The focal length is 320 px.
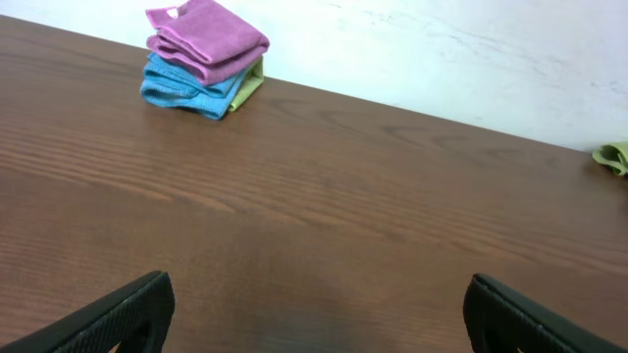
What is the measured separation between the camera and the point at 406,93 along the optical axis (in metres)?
0.621

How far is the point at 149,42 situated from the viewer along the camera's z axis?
416mm

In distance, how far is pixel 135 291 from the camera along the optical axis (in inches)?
3.07

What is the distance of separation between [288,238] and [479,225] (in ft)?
0.811

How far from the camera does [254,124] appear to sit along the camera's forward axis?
1.500ft

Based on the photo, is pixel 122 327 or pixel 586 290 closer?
pixel 122 327

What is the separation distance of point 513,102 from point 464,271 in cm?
45.5

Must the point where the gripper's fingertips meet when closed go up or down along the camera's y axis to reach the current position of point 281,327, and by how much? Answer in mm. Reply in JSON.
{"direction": "down", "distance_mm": 81}

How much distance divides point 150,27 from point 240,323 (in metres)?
0.540

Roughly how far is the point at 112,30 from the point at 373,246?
579 mm

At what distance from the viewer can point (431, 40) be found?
0.564m

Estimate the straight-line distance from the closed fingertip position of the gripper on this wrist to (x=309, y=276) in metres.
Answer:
0.196

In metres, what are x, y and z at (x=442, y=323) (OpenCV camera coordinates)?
(0.110, 0.128, 0.278)

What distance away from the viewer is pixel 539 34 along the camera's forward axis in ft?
1.830

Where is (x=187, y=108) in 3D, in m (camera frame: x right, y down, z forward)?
(-0.181, -0.097, 0.448)

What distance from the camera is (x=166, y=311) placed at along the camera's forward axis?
0.303 feet

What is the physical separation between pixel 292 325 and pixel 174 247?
12.1cm

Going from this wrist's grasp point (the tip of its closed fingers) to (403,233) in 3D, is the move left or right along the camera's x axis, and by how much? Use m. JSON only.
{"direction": "right", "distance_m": 0.098}

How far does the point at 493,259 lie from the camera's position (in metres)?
0.356

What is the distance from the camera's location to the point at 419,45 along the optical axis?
0.569 meters

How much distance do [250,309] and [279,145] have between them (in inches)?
9.18

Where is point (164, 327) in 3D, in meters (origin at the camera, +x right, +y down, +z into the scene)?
(-0.044, 0.044, 0.092)

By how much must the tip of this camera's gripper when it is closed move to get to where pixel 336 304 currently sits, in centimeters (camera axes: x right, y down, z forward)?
(1.7, 7.4, 17.3)

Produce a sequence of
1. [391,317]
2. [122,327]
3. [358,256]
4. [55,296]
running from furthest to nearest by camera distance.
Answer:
[358,256] → [391,317] → [55,296] → [122,327]

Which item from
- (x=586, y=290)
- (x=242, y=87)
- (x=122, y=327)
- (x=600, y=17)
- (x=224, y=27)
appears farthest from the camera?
(x=600, y=17)

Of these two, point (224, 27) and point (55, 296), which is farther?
point (224, 27)
